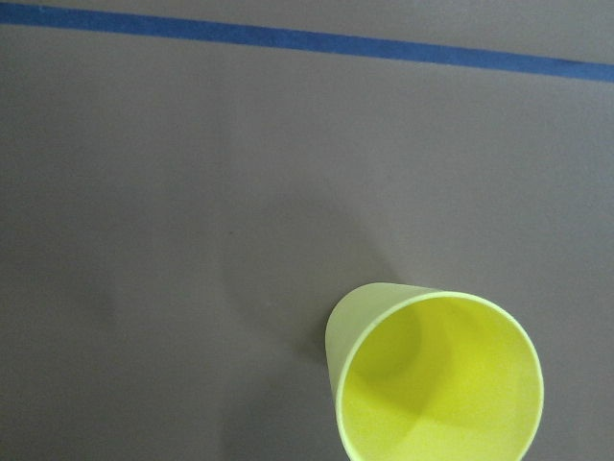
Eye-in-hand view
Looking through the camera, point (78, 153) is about twenty-one centimetres away.
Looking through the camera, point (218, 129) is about twenty-two centimetres away.
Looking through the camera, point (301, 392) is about twenty-three centimetres away.
